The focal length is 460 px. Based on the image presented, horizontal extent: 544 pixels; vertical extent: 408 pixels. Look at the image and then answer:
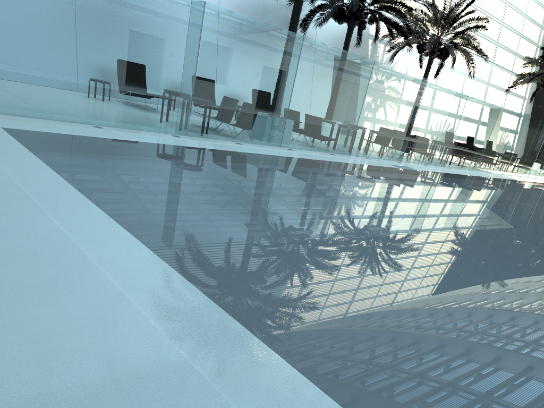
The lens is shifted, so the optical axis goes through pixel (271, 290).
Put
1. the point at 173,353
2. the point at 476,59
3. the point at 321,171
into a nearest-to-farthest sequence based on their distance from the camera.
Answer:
the point at 173,353 → the point at 321,171 → the point at 476,59

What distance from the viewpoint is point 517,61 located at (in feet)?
105

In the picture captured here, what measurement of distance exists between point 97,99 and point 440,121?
39.9 feet

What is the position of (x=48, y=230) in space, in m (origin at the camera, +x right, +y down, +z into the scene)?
(-1.81, -0.48, 3.74)

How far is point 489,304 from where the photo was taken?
4.55 metres

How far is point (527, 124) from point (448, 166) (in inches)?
235

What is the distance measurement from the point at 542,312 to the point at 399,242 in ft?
6.23

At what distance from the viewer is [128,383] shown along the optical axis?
2240 millimetres

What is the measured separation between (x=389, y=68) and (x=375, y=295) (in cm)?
1173

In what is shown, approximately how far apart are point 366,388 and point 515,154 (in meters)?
22.5

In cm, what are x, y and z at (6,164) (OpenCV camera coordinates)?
(-302, -143, 528)

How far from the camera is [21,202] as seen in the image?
165 inches

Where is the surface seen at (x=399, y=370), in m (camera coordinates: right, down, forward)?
(0.82, 0.52, 3.00)

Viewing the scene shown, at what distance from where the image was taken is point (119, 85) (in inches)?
353

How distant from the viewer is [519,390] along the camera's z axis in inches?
122

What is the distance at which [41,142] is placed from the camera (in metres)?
6.85

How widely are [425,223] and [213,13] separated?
6.26 m

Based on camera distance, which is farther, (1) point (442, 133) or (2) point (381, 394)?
(1) point (442, 133)

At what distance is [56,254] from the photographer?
3.37m

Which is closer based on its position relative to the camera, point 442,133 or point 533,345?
point 533,345

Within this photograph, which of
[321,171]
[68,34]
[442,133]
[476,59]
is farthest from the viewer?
[476,59]

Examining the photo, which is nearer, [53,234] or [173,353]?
[173,353]

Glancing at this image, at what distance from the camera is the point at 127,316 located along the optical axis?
280 centimetres
